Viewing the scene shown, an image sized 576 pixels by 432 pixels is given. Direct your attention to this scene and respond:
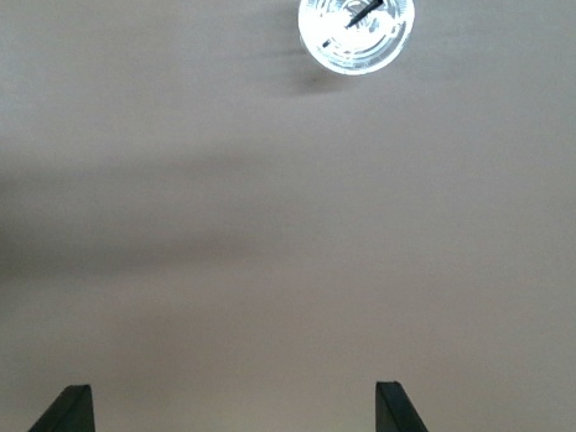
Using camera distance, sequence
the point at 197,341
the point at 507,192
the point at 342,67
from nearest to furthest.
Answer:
the point at 342,67 → the point at 507,192 → the point at 197,341

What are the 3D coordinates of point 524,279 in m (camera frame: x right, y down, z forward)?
(0.303, 0.081, 0.625)

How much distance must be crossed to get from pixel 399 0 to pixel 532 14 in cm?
22.6

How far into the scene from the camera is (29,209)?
589 mm

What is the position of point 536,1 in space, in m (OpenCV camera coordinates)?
(0.274, -0.236, 0.537)

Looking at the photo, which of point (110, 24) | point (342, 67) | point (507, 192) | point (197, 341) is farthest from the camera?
point (197, 341)

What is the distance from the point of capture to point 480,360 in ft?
2.150

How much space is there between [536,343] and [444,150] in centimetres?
29.7

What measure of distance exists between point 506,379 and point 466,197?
268 millimetres

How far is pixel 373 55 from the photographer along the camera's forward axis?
1.396 ft

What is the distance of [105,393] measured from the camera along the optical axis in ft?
2.165

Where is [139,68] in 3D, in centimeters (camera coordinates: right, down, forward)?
(-17.2, -17.1, 54.7)

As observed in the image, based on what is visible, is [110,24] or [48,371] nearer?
[110,24]

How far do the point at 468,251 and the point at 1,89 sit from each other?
603mm

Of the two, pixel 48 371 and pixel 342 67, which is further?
pixel 48 371

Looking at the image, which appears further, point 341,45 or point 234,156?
point 234,156

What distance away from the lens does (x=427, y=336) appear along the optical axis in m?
0.644

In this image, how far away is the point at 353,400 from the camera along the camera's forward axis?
2.192ft

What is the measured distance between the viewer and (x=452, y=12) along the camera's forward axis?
0.538 meters

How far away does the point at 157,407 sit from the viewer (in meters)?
0.668

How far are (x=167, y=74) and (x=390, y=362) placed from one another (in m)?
0.468

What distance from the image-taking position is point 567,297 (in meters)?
0.632

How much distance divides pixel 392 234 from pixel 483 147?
0.149 metres
